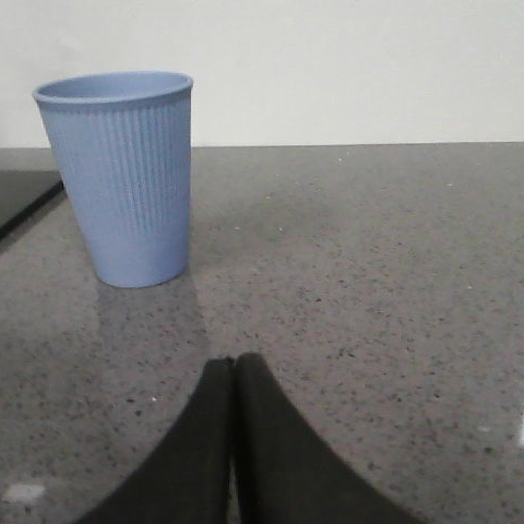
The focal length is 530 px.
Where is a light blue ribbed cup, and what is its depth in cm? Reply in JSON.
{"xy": [117, 126], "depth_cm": 25.2}
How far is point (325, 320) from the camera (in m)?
0.267
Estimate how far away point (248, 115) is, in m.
0.552
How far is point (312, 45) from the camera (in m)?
0.515
